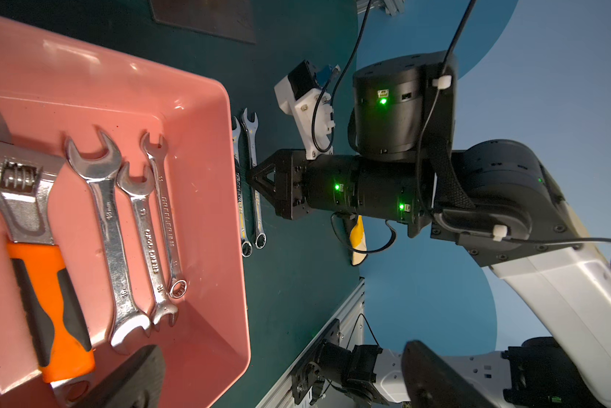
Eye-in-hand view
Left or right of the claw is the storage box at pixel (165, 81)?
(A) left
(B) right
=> (A) left
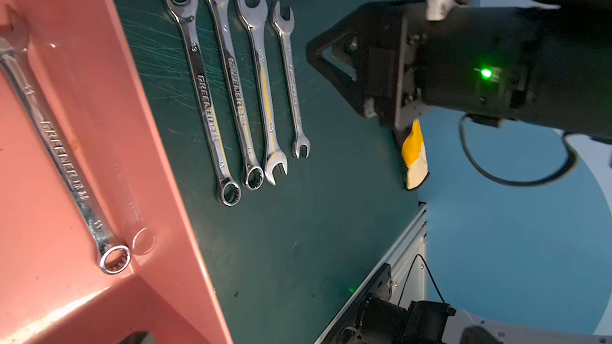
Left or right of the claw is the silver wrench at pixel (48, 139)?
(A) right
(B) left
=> (B) left
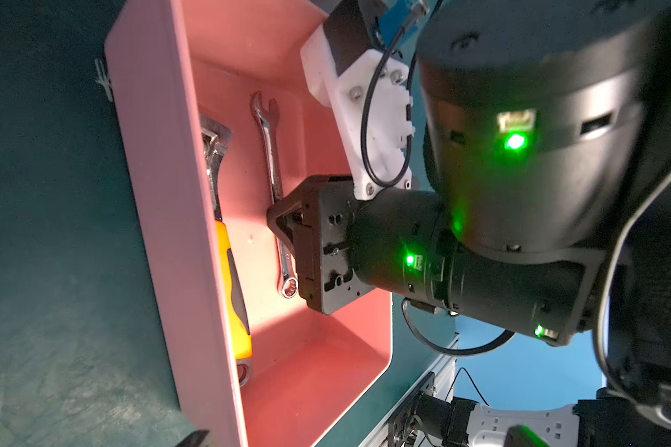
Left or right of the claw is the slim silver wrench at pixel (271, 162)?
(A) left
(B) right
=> (A) left
